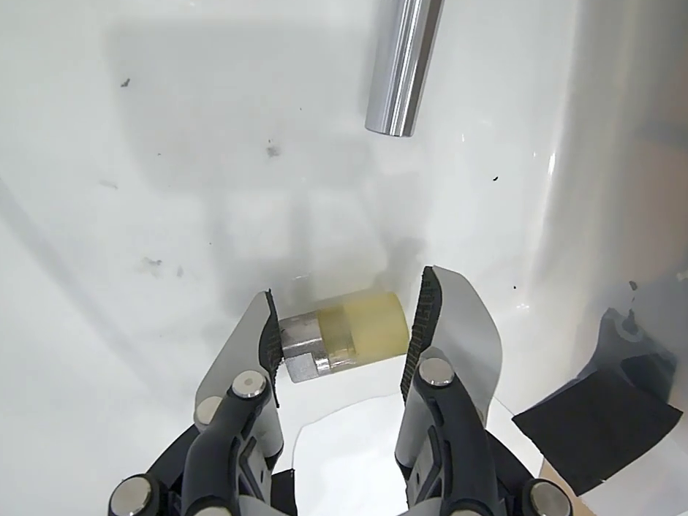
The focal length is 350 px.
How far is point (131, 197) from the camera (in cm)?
10.3
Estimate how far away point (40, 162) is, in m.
0.093
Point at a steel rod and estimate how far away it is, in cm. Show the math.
Location: (414, 14)
Edge pixels: (380, 18), (436, 30)
Size in pixels = √((436 - 380)² + (30 - 18)²) = 57 px
Actual size ≈ 1.4 cm
Depth = focal length · actual size / size in pixels = 350 · 1.4 / 57 = 8.6 cm
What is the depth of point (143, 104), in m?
0.090
